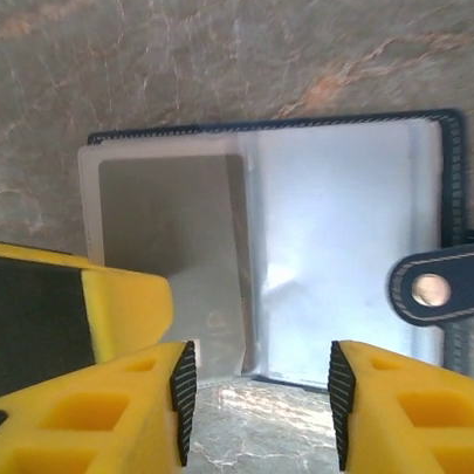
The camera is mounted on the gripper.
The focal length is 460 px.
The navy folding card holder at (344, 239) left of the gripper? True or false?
false
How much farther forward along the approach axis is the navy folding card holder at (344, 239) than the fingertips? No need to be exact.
around 7 centimetres
